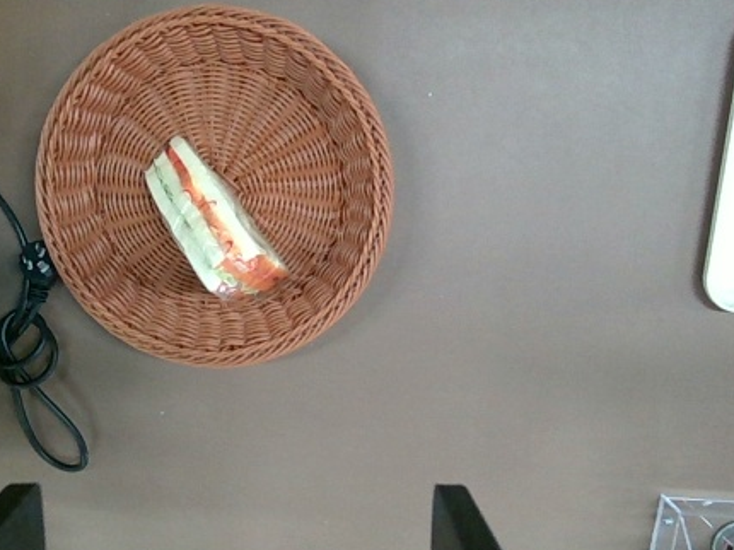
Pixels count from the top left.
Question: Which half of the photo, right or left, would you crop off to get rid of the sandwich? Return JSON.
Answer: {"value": "left"}

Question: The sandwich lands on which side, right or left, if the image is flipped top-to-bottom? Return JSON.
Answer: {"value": "left"}

